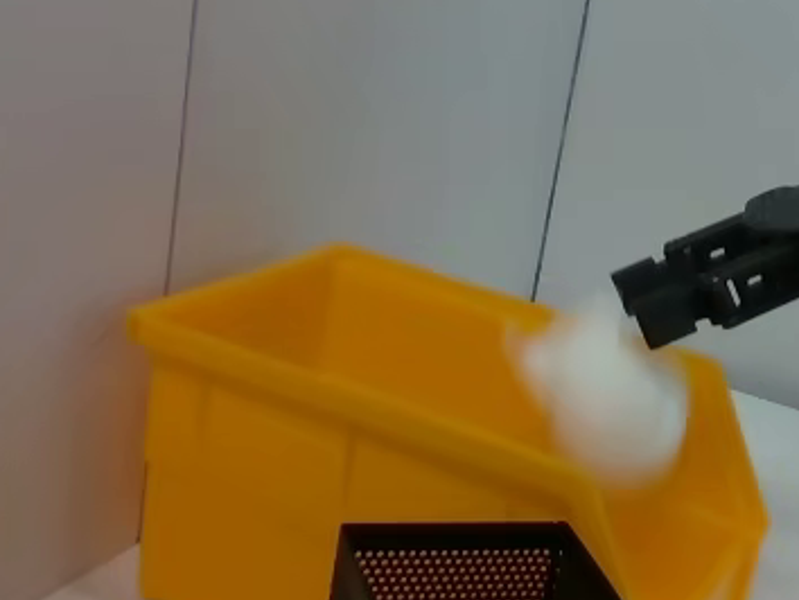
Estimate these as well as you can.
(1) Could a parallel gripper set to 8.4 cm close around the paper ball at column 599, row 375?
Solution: yes
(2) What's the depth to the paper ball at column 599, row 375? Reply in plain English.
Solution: The distance between the lens and the paper ball at column 599, row 375 is 53.2 cm.
